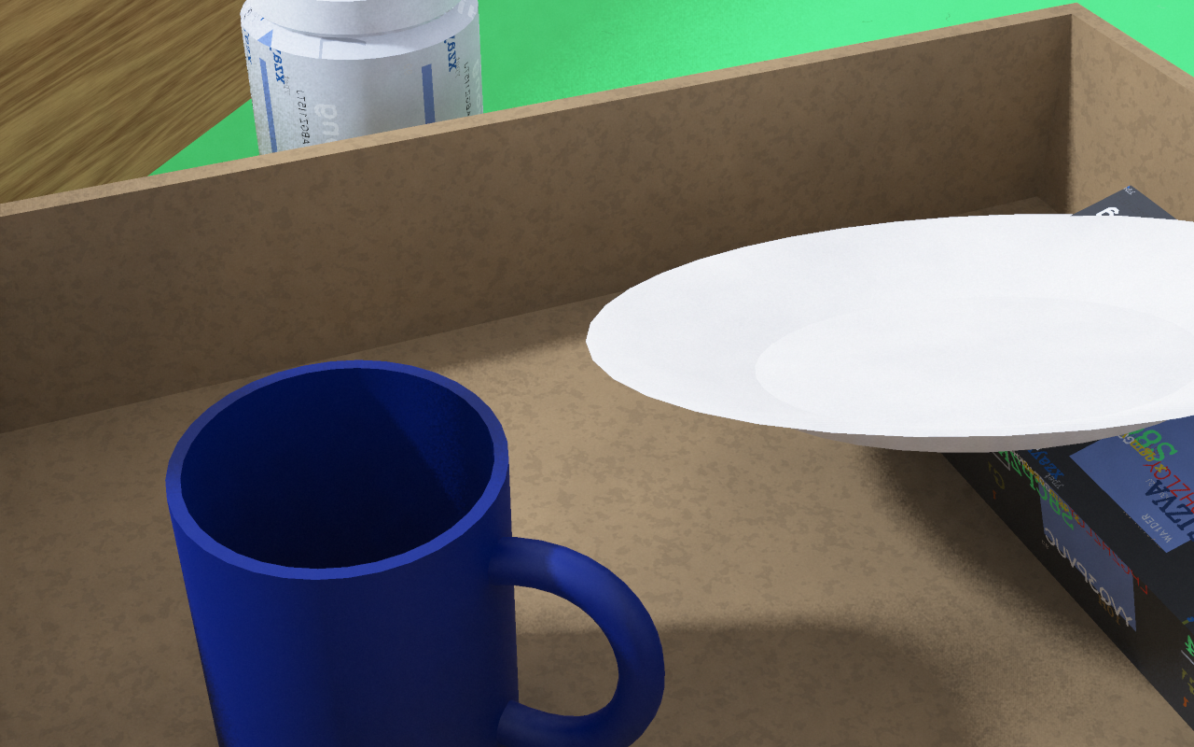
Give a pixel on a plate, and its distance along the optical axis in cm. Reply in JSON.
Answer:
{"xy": [924, 331], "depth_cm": 42.5}

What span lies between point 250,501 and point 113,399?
143mm

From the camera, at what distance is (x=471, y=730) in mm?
349

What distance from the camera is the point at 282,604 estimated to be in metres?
0.311

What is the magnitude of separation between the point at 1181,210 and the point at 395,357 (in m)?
0.258

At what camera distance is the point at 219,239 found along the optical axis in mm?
473

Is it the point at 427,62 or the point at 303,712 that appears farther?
the point at 427,62

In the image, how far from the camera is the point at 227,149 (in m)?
0.627

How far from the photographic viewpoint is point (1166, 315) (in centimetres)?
41.6

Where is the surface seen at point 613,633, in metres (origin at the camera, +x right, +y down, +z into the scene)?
(0.003, 0.053, 0.328)

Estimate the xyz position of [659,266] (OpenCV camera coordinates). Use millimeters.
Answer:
(21, -36, 543)

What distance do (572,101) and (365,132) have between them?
0.070m

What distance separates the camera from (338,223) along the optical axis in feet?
1.593

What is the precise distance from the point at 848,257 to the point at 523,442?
0.362 feet

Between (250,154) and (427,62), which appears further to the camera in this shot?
(250,154)

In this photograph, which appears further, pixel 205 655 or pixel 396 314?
pixel 396 314

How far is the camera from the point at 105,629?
41.7 centimetres

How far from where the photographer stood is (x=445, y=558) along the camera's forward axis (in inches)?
12.40
